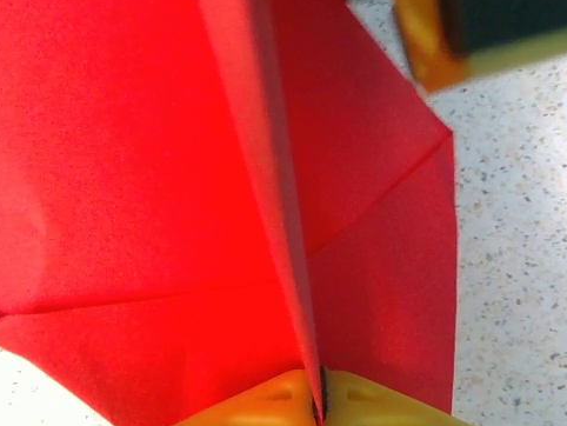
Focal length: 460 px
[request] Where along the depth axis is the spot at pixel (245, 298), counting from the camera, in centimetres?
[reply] 14.7
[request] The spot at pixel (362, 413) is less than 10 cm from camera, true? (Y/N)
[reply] Y
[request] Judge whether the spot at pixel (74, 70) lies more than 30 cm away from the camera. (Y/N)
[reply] N
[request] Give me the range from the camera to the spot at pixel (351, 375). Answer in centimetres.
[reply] 8.4
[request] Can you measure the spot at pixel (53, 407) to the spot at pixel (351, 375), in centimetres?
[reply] 13.4
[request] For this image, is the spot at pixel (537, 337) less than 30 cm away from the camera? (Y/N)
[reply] Y
